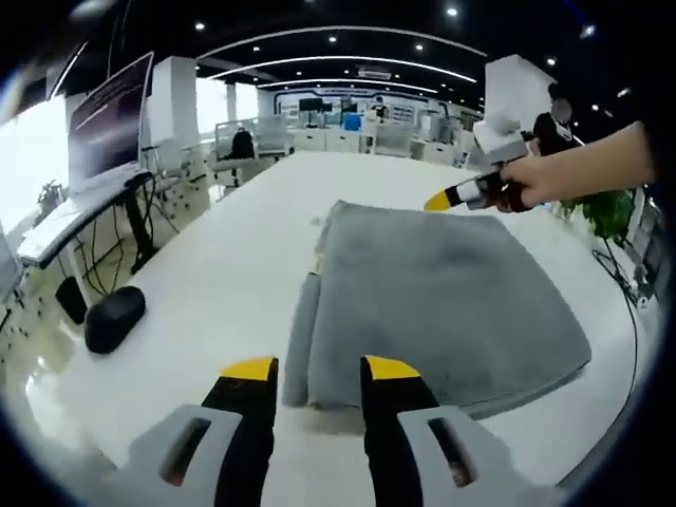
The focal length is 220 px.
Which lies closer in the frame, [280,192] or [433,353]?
[433,353]

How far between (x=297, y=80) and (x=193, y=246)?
6.55 meters

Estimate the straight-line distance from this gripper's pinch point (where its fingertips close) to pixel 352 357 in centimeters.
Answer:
5.8

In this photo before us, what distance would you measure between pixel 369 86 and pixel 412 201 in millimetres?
6251

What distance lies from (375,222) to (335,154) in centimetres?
68.2

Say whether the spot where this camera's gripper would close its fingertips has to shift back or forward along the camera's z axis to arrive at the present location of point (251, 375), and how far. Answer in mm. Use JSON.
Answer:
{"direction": "back", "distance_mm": 41}

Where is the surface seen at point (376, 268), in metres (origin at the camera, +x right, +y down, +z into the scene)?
(0.057, 0.015, 0.263)

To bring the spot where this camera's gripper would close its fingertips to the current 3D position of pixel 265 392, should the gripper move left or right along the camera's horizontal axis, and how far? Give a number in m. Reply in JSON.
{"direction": "left", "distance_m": 0.022}

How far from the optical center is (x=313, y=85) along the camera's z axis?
188.78 inches

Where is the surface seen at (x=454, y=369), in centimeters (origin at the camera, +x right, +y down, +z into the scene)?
(10.7, 9.6, 15.0)

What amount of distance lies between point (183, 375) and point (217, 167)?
2669 millimetres

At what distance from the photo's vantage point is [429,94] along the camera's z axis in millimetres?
4532

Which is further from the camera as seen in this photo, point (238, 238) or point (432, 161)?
point (432, 161)

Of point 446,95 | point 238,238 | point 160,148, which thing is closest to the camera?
point 238,238

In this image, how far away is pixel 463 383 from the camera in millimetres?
137

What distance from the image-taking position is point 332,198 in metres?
0.46

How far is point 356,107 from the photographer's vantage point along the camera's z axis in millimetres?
5038

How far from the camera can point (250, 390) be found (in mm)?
74

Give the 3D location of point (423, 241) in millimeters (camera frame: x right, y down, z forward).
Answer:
(143, -22, 318)

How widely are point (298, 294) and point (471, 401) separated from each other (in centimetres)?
19.6

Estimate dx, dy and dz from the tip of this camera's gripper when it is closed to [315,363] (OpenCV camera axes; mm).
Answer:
(-8, 35, 38)

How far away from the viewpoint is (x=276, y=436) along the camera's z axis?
4.39 inches

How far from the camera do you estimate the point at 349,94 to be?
192.99 inches

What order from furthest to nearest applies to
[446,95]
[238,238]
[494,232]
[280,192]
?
[446,95], [280,192], [494,232], [238,238]

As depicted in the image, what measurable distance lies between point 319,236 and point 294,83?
6.57 metres

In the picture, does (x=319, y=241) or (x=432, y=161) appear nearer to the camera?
(x=319, y=241)

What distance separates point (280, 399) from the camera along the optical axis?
13.6 cm
